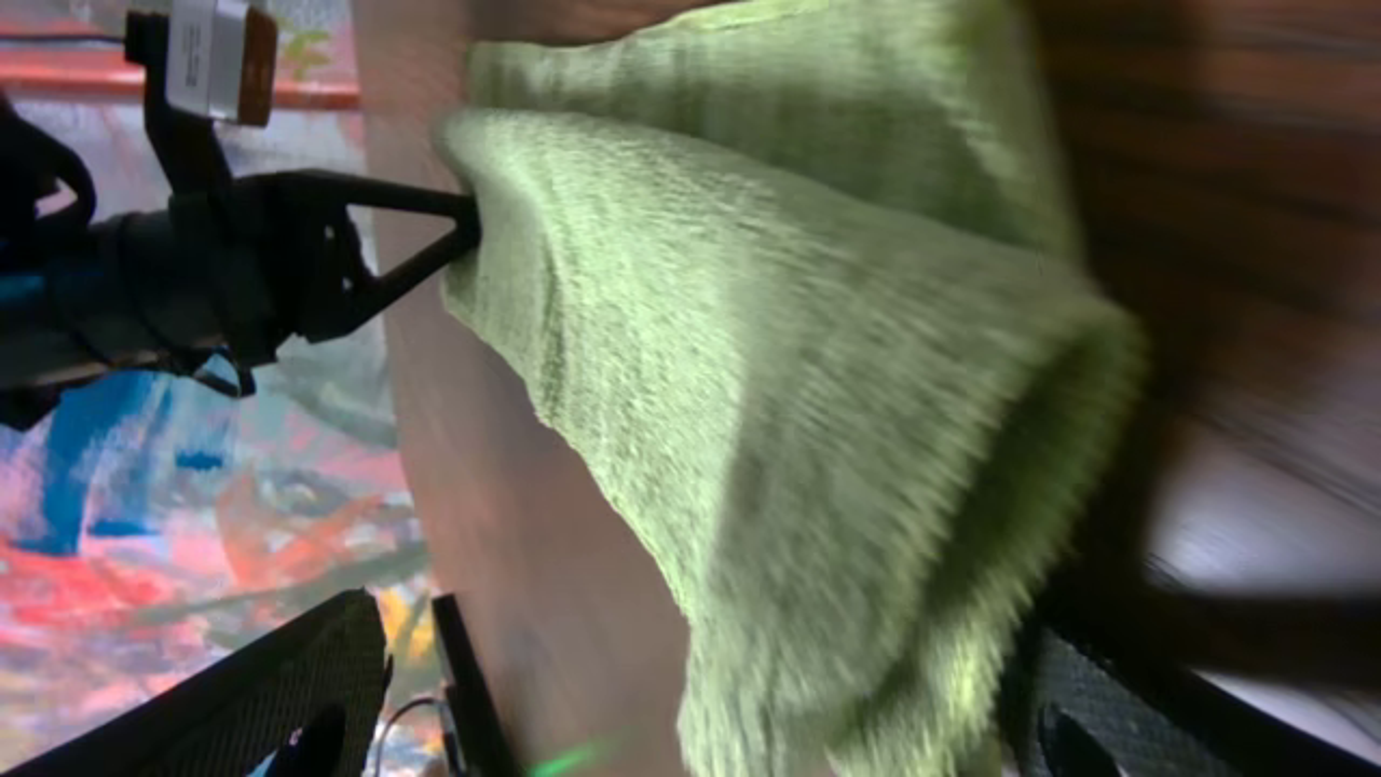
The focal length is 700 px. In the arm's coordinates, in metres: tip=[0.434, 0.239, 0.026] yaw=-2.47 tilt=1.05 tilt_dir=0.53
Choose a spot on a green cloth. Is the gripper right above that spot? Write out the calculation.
Green cloth: at (780, 294)
Spot straight below the gripper: (683, 641)
Offset right in the picture ≈ 0.001 m
Offset up in the picture ≈ 0.046 m
Picture right, in the arm's axes = (cos(yaw), sin(yaw)) = (cos(-2.47), sin(-2.47)) = (-0.783, -0.622)
Picture up, in the arm's axes = (-sin(yaw), cos(yaw)) = (0.622, -0.783)
Move = offset right * picture right + offset up * picture up = 0.001 * (-0.783, -0.622) + 0.046 * (0.622, -0.783) = (0.028, -0.037) m
New position = tip + move = (0.434, 0.239) + (0.028, -0.037) = (0.462, 0.202) m
Distance to move = sqrt(0.028^2 + (-0.037)^2) = 0.046 m
Lined up (within 0.02 m)? 0.046 >= 0.02, so no
